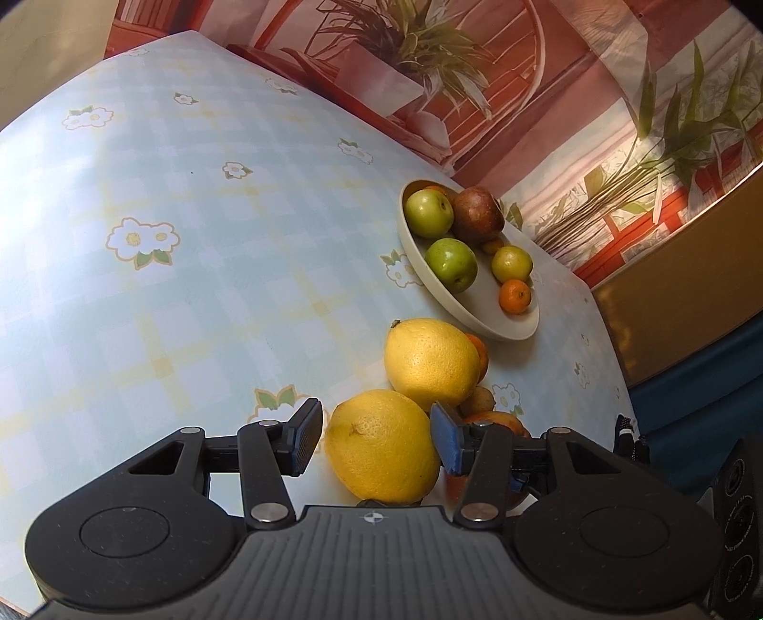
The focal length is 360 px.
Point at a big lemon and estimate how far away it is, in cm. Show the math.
Position in the image: (430, 358)
Endpoints: (389, 331), (472, 392)
Apparent size = sqrt((472 - 389)**2 + (392 - 331)**2) = 103 px
Actual size ~ 6.0 cm
Depth = focal length * actual size / apparent size = 360 * 6.0 / 103 = 21.0 cm
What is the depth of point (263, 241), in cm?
23.0
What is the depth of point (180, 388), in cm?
15.5
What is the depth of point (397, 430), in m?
0.150
